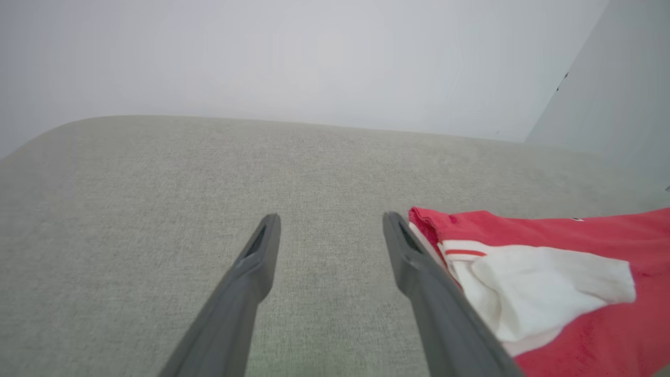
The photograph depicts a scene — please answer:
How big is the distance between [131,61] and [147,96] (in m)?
0.067

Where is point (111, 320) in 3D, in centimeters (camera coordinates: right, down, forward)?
(-14.0, 9.1, 15.6)

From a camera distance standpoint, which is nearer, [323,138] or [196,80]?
[323,138]

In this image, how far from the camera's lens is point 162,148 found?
0.312 m

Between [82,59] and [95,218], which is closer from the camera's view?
[95,218]

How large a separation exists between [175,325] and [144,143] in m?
0.255

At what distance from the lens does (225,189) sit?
259 millimetres

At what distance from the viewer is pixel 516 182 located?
334 millimetres

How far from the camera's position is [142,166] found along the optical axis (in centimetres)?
28.0

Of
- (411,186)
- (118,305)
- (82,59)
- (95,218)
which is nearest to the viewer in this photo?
(118,305)

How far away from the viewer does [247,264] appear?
79 millimetres

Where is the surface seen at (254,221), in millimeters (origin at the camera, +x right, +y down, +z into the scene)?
(-69, 38, 228)

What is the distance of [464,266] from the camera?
211 millimetres

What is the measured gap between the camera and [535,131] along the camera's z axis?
2.552 feet

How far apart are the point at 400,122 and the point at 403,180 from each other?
372 mm

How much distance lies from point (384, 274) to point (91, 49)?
627 millimetres

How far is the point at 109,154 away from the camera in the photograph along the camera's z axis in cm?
29.6
